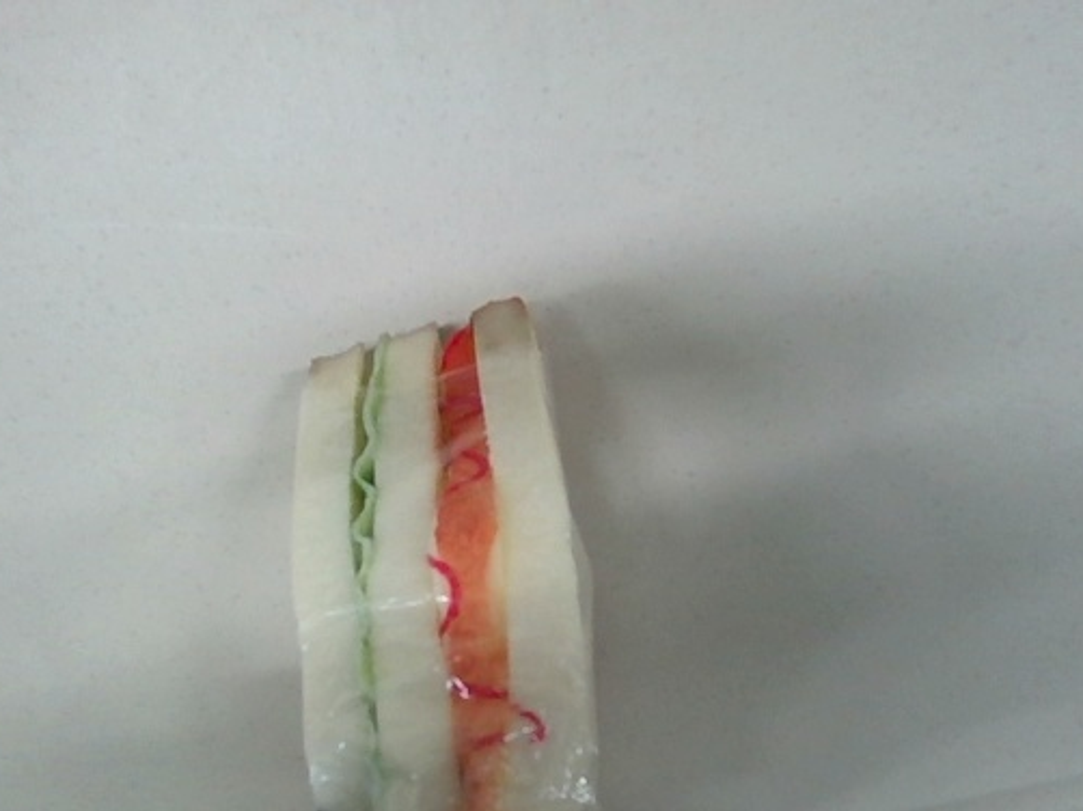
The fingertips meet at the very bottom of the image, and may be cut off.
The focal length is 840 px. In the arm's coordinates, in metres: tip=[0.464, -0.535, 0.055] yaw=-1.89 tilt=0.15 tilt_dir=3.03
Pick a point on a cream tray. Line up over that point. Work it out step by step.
Cream tray: at (866, 324)
Where the gripper would land: (463, 797)
Error right in the picture ≈ 0.090 m
Error up in the picture ≈ 0.085 m
Picture right, in the arm's axes = (cos(yaw), sin(yaw)) = (cos(-1.89), sin(-1.89)) = (-0.314, -0.949)
Picture up, in the arm's axes = (-sin(yaw), cos(yaw)) = (0.949, -0.314)
Move = error right * picture right + error up * picture up = 0.090 * (-0.314, -0.949) + 0.085 * (0.949, -0.314) = (0.052, -0.112) m
Goal = tip + move = (0.464, -0.535) + (0.052, -0.112) = (0.516, -0.647) m
Distance to move = sqrt(0.052^2 + (-0.112)^2) = 0.123 m
Already lined up (within 0.02 m)? 0.123 >= 0.02, so no
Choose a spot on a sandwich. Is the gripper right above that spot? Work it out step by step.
Sandwich: at (445, 626)
Where the gripper would land: (463, 797)
Error right in the picture ≈ -0.001 m
Error up in the picture ≈ 0.049 m
Picture right, in the arm's axes = (cos(yaw), sin(yaw)) = (cos(-1.89), sin(-1.89)) = (-0.314, -0.949)
Picture up, in the arm's axes = (-sin(yaw), cos(yaw)) = (0.949, -0.314)
Move = error right * picture right + error up * picture up = -0.001 * (-0.314, -0.949) + 0.049 * (0.949, -0.314) = (0.047, -0.014) m
Goal = tip + move = (0.464, -0.535) + (0.047, -0.014) = (0.511, -0.549) m
Distance to move = sqrt(0.047^2 + (-0.014)^2) = 0.049 m
Lined up (within 0.02 m)? 0.049 >= 0.02, so no
